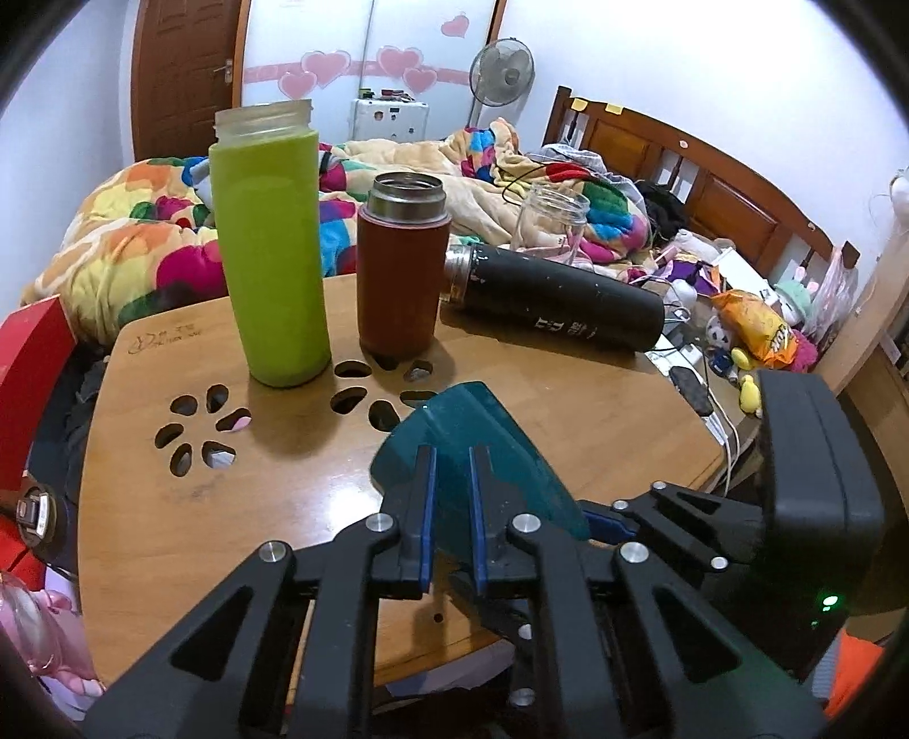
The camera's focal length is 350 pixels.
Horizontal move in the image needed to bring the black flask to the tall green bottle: left.
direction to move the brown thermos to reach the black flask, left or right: right
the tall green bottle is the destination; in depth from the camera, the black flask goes closer
